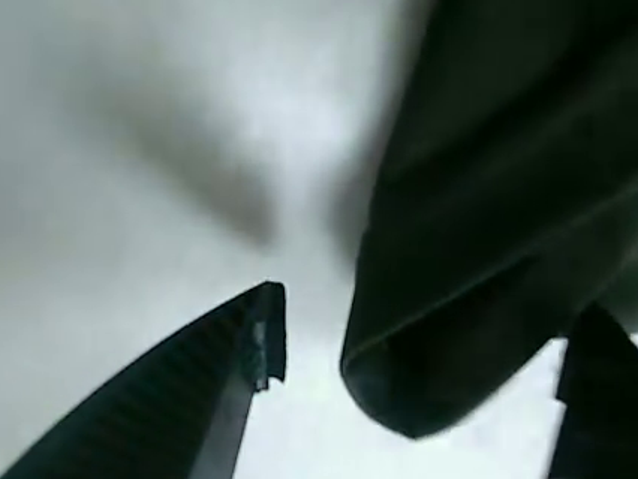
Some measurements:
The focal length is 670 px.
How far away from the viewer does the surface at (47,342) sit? 143 mm
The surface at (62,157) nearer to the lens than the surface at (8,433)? Yes
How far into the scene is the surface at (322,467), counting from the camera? 162 mm
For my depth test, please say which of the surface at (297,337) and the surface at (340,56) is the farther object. The surface at (297,337)
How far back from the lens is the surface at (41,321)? 139 mm
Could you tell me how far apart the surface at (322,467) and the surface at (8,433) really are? 74 mm
